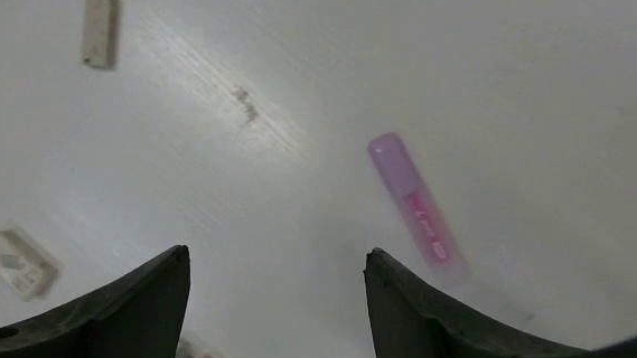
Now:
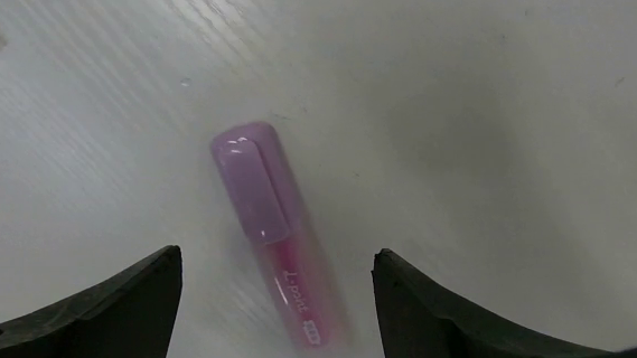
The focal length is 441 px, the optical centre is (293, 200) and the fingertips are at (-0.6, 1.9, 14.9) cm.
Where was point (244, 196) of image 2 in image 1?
[387, 171]
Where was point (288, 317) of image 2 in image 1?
[419, 240]
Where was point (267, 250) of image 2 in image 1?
[404, 198]
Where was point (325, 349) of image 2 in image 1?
[449, 263]
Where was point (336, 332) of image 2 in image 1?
[455, 255]
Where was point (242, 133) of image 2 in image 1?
[381, 140]
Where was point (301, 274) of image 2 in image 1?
[428, 213]
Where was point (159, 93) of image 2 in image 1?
[335, 127]
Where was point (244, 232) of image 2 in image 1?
[388, 190]
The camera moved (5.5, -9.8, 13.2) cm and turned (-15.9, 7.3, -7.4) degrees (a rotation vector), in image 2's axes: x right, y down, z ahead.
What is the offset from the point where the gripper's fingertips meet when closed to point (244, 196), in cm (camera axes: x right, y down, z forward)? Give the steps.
In image 1: (387, 171)
Lens distortion: small
Corrected for the turn = (387, 171) rotated by (15.9, -7.3, 7.4) degrees = (344, 54)
Parallax in y = 54 − 196 = -142 px
Pixels from centre = 54 − 200 = -146 px
Depth = (focal length × move down − pixels from centre × move ahead) / parallax = (441 × (-9.8) − (-146) × 13.2) / (-142) = (-4321.8 − (-1927.2)) / (-142) = -2394.6 / (-142) = 16.9 cm
Right of the camera = (x − centre x) × depth / focal length = (244 − 293) × 16.9 / 441 = -1.9 cm
Down from the camera = (y − centre y) × depth / focal length = (196 − 200) × 16.9 / 441 = -0.2 cm
Offset = (right, down, depth) − fingertips = (-1.9, -0.2, 16.9) − (-0.6, 1.9, 14.9) = (-1.3, -2.1, 2.0) cm
Would closing now pinch that exact spot? no
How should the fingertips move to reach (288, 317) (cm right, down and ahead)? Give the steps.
In image 1: (419, 240)
Lens distortion: small
Corrected for the turn = (419, 240) rotated by (15.9, -7.3, 7.4) degrees = (363, 129)
Parallax in y = 129 − 317 = -188 px
Pixels from centre = 129 − 200 = -71 px
Depth = (focal length × move down − pixels from centre × move ahead) / parallax = (441 × (-9.8) − (-71) × 13.2) / (-188) = (-4321.8 − (-937.2)) / (-188) = -3384.6 / (-188) = 18.0 cm
Right of the camera = (x − centre x) × depth / focal length = (288 − 293) × 18.0 / 441 = -0.2 cm
Down from the camera = (y − centre y) × depth / focal length = (317 − 200) × 18.0 / 441 = 4.8 cm
Offset = (right, down, depth) − fingertips = (-0.2, 4.8, 18.0) − (-0.6, 1.9, 14.9) = (0.4, 2.9, 3.1) cm
Would closing now pinch that exact spot? no
